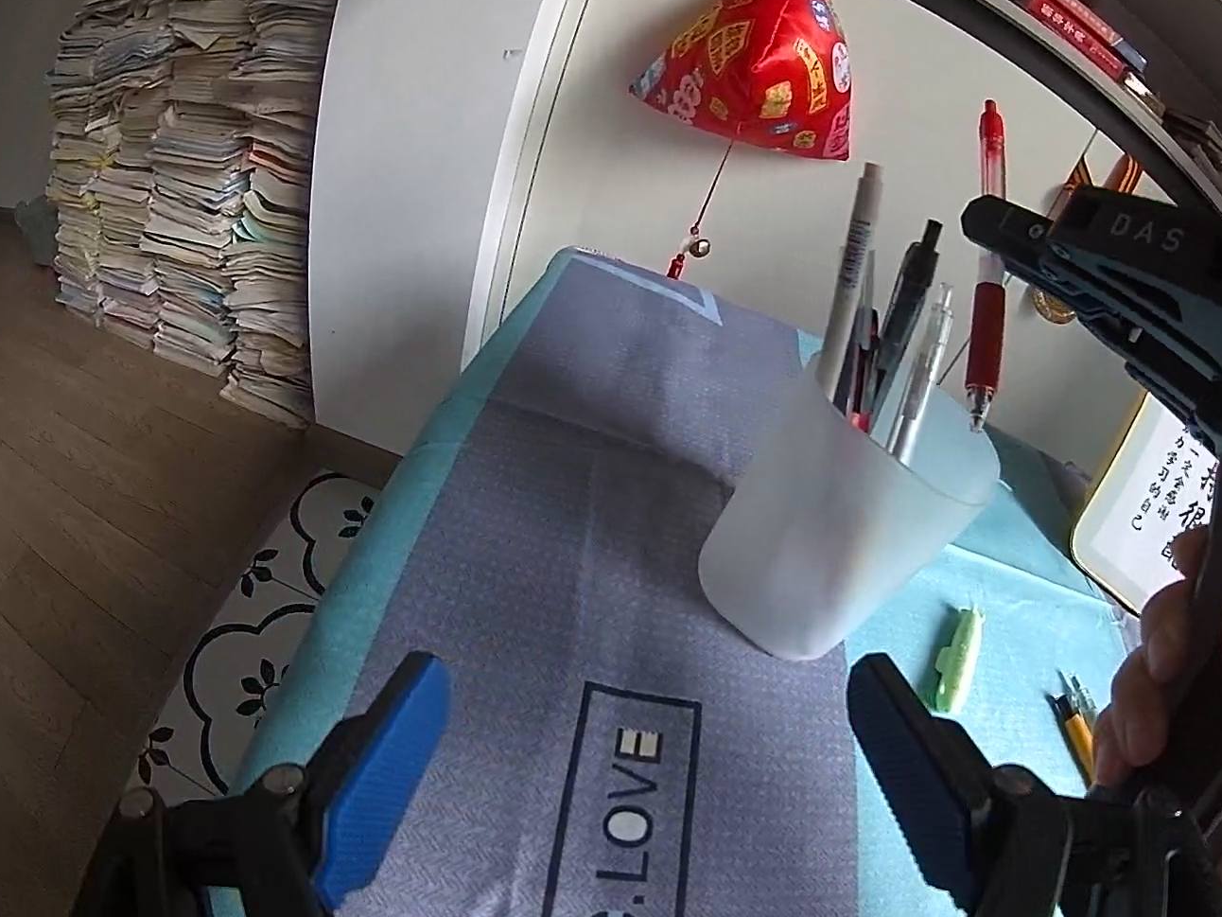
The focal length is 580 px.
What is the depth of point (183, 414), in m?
0.759
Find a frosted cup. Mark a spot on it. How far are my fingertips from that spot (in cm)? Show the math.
Where the fingertips would meet: pixel (655, 657), depth ≈ 13.1 cm
Frosted cup: pixel (829, 525), depth ≈ 16.6 cm
Forward = object depth - fingertip depth = 16.6 - 13.1 = 3.5 cm
Right of the fingertips ≈ 5.1 cm
Down from the fingertips ≈ -2.9 cm
Straight-line distance = √(forward² + right² + down²) = √(3.5² + 5.1² + (-2.9)²) = 6.8 cm
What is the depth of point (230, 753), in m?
0.493
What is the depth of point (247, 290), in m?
0.694
